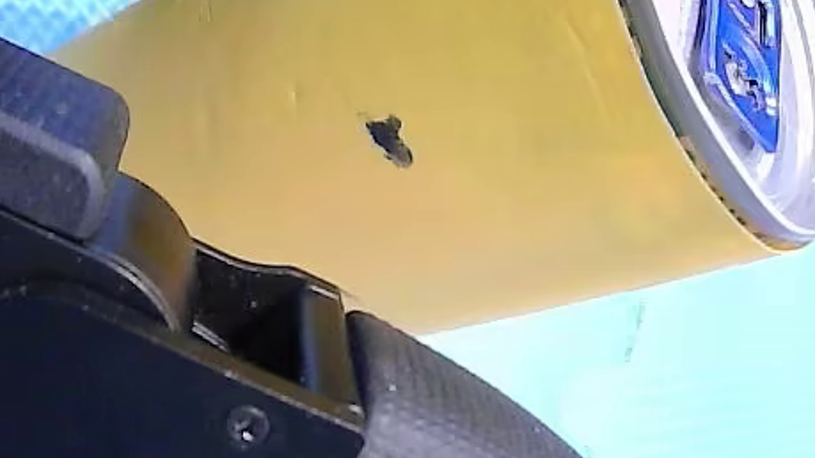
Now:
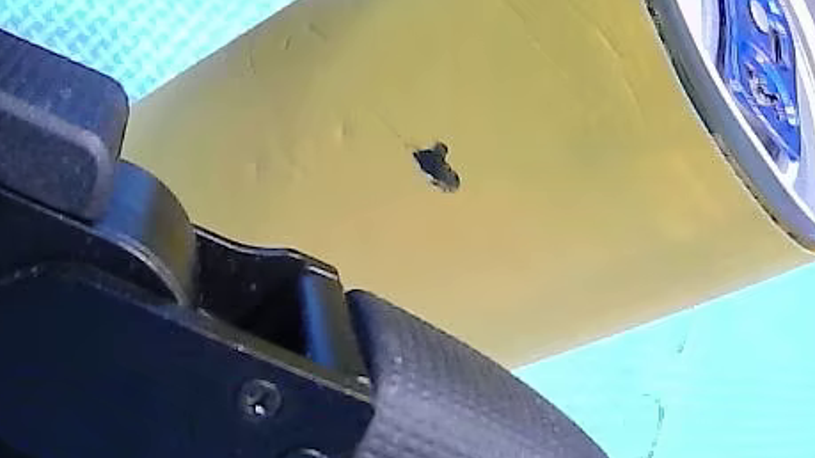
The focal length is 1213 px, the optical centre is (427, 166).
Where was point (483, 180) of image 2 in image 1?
[438, 159]
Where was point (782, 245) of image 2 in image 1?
[747, 245]
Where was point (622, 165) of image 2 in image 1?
[583, 159]
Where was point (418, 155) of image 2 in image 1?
[370, 126]
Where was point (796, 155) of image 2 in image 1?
[772, 147]
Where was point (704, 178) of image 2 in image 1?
[669, 178]
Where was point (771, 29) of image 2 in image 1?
[757, 2]
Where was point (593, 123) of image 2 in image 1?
[555, 113]
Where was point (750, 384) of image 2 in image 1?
[734, 282]
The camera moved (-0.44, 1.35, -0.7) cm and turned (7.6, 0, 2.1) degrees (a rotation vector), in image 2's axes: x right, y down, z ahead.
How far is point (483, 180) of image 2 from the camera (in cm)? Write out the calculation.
In image 1: (438, 159)
Lens distortion: small
Corrected for the turn = (438, 159) rotated by (-7.6, 0, -2.1) degrees = (441, 320)
Shift in y = 320 - 180 = 140 px
Pixels from centre = 320 - 166 = 154 px
Depth = (focal length * move down - pixels from centre * move ahead) / shift = (1213 * 1.35 - 154 * (-0.7)) / 140 = (1637.55 - (-107.8)) / 140 = 1745.35 / 140 = 12.5 cm
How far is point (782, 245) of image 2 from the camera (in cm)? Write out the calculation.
In image 1: (747, 245)
Lens distortion: too large to triangulate
Depth by eye: about 12.1 cm
